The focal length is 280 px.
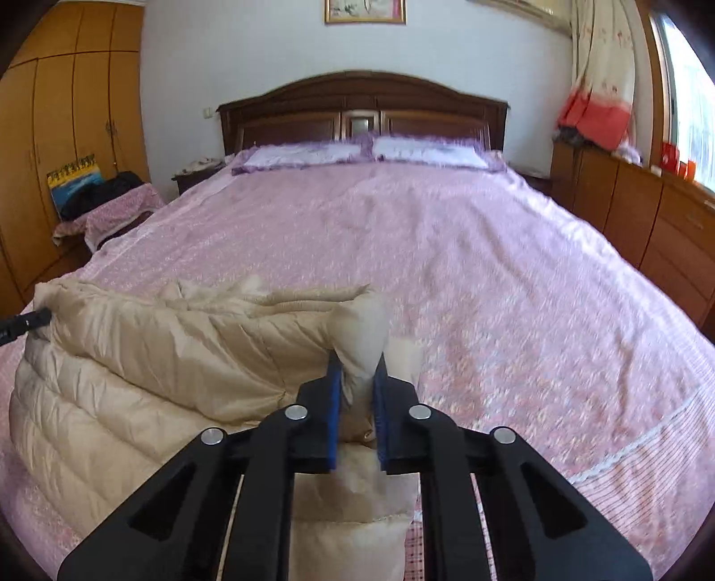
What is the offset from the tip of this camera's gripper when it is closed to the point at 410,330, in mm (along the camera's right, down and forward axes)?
(58, 3, 161)

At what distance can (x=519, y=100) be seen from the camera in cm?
138.0

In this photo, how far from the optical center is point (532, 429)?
177 mm

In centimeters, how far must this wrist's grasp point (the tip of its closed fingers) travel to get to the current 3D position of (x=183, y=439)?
15.0

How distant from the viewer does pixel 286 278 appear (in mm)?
397

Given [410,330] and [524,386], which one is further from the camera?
[410,330]

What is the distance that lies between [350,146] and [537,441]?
1.624m

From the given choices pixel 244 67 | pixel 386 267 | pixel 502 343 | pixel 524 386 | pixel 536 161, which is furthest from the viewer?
pixel 536 161

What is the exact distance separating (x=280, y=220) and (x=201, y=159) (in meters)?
1.711

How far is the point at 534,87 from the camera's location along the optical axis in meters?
1.286

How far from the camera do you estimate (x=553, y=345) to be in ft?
0.837

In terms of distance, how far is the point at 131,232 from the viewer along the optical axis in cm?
68.6

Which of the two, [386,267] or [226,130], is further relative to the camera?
[226,130]

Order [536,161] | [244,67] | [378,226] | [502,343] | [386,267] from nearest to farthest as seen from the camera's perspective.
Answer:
[502,343], [386,267], [378,226], [244,67], [536,161]

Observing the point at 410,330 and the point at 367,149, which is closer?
the point at 410,330

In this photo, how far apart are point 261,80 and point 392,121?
0.993 m

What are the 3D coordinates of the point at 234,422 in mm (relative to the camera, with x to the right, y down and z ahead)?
(-85, 91, 166)

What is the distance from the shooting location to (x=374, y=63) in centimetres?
136.8

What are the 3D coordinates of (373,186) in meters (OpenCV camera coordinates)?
(0.057, -0.335, 0.822)

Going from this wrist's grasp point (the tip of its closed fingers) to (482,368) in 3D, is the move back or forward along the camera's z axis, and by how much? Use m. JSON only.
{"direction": "forward", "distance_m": 0.109}

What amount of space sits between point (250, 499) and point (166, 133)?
2.593 m

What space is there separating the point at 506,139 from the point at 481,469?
2.200 metres

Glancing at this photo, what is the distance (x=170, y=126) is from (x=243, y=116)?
0.720m

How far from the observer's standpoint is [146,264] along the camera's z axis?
1.542 feet

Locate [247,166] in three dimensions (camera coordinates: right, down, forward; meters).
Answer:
(-0.569, -0.666, 1.270)

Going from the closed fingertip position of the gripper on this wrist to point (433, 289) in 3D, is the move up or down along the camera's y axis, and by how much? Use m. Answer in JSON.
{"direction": "up", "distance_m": 0.040}

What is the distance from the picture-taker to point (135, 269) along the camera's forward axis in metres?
0.453
